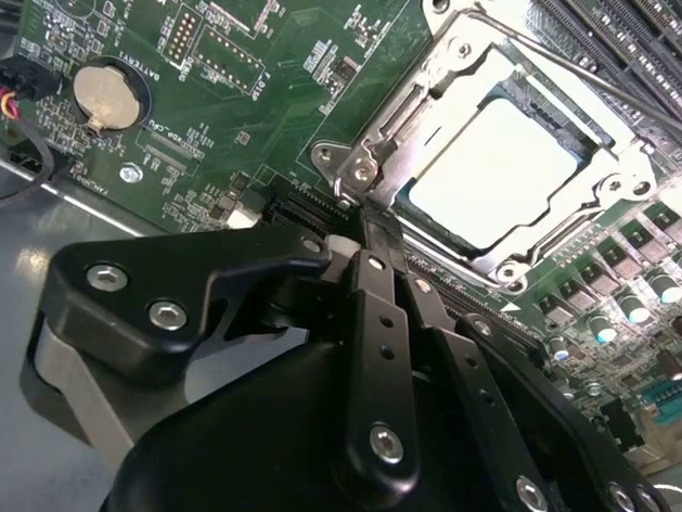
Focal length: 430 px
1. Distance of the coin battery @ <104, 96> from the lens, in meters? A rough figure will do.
0.13 m.
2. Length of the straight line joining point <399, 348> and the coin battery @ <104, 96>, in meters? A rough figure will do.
0.12 m.
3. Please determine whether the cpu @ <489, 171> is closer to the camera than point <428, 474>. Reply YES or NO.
NO.
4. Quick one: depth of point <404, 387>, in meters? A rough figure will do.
0.08 m.
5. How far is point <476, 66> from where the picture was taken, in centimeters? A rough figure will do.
12 cm.
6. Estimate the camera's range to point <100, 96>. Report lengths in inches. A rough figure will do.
5 in.
